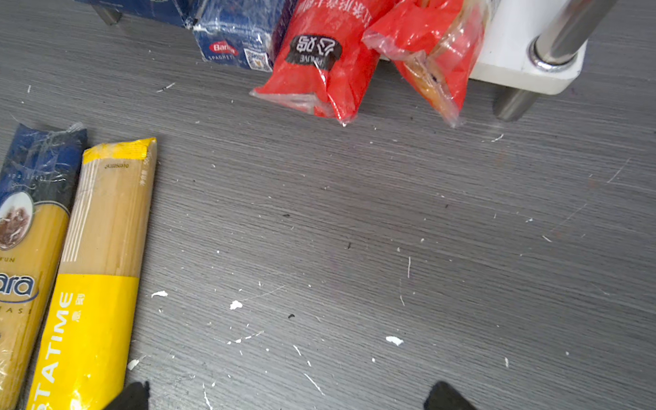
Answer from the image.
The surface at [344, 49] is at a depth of 0.216m.
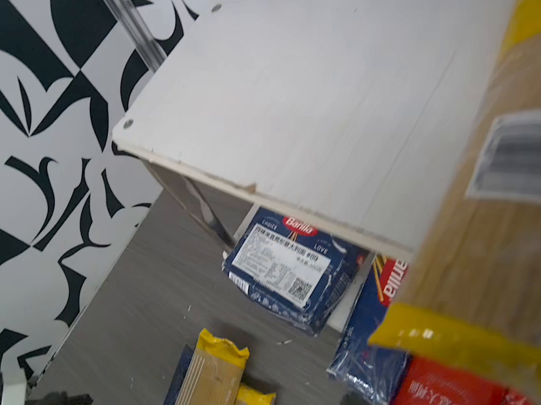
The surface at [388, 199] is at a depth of 0.185m.
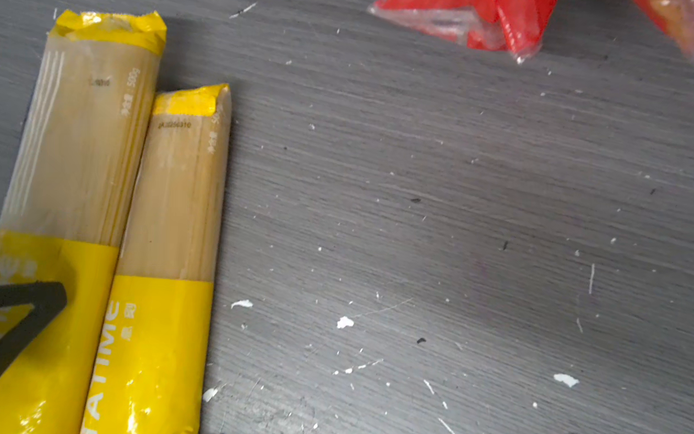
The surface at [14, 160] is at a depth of 0.358m.
